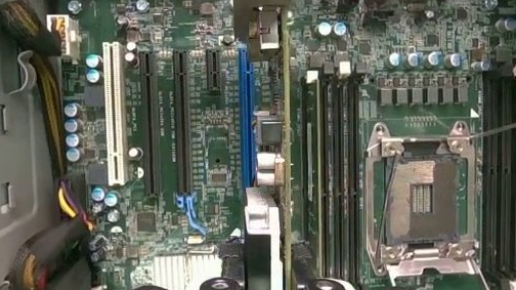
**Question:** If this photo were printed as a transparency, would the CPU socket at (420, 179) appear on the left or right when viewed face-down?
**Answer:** left

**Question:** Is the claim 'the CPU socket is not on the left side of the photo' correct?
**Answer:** yes

